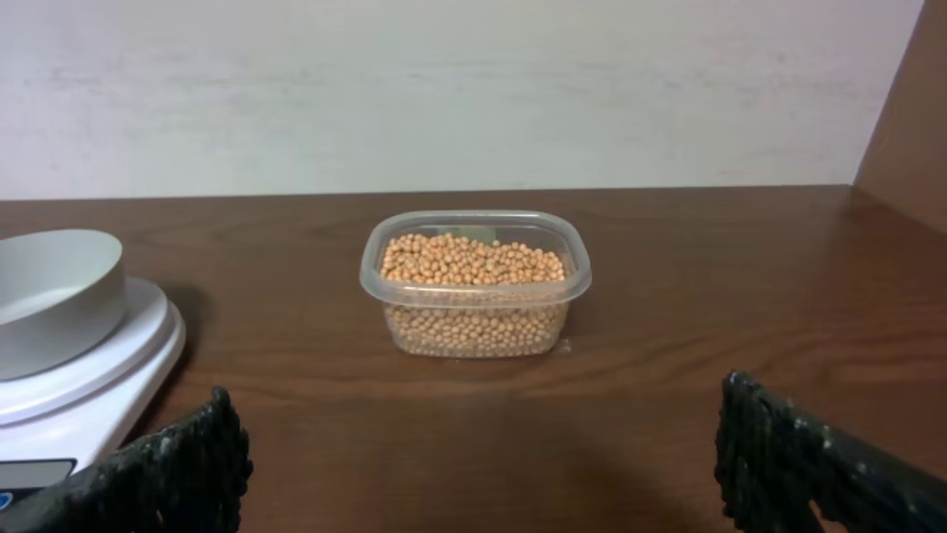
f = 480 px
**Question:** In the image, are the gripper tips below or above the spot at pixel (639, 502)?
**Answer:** above

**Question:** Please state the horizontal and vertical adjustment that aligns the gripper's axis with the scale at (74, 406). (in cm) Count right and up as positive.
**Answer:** [-23.6, -12.4]

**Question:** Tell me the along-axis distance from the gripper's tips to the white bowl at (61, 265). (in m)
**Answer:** 0.239

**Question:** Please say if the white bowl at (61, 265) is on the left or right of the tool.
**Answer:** left

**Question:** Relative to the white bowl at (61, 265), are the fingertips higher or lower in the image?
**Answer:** lower

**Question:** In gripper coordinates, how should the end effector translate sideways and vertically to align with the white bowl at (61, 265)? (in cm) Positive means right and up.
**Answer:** [-29.7, -7.4]

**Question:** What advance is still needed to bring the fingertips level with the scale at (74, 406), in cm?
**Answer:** 14.9

